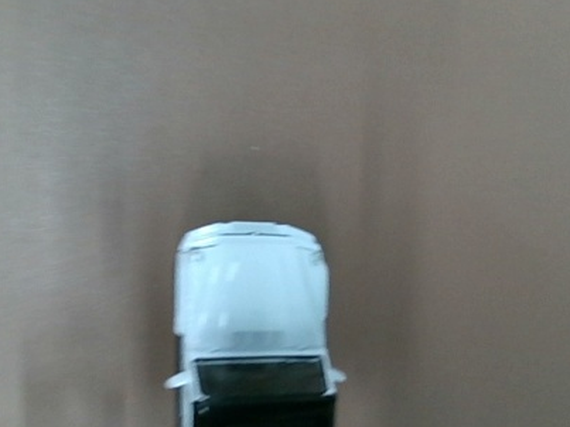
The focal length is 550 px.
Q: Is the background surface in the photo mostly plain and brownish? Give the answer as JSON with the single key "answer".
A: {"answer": "yes"}
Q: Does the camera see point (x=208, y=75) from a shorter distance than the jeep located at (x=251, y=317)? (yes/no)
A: no
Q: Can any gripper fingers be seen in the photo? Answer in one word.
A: No
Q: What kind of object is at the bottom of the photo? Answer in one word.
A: Car
